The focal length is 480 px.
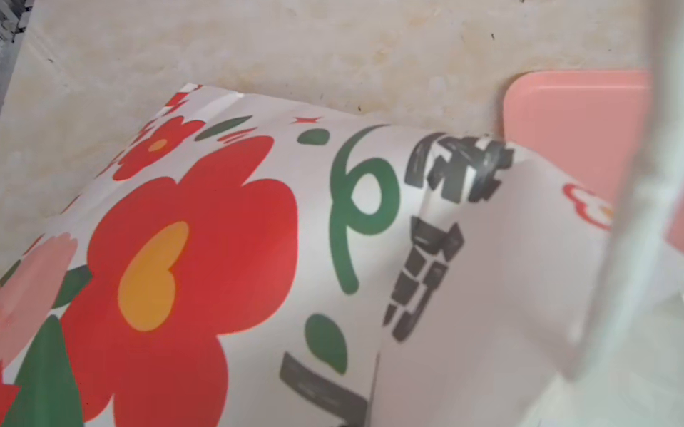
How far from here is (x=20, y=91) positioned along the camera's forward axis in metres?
0.442

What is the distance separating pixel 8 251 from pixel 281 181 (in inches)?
12.64

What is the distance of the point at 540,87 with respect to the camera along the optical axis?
0.355 metres

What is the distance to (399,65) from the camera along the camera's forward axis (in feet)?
1.282

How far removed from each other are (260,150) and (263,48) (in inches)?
11.30

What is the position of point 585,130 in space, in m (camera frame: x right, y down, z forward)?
(0.177, -0.057, 0.335)

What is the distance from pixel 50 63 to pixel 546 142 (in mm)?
441

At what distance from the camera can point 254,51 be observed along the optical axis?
0.421 meters

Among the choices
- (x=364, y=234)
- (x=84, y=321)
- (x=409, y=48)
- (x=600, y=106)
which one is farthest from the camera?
(x=409, y=48)

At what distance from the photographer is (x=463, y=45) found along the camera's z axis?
38.8cm

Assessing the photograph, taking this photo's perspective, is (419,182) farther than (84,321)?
No

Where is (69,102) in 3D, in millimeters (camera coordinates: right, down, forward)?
(-237, -93, 427)

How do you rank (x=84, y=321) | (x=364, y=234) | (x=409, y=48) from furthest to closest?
(x=409, y=48) > (x=84, y=321) > (x=364, y=234)

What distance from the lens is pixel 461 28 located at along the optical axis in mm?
398

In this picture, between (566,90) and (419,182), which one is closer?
(419,182)

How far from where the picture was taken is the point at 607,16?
0.379 metres

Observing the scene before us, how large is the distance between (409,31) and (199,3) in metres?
0.208

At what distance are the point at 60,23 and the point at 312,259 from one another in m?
0.476

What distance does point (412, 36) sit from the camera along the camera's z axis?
402 millimetres

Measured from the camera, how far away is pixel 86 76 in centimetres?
43.8

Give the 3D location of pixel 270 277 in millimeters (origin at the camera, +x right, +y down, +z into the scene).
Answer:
(-18, 15, 130)

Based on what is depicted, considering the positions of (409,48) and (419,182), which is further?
(409,48)

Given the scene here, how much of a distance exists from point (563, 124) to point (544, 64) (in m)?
0.058
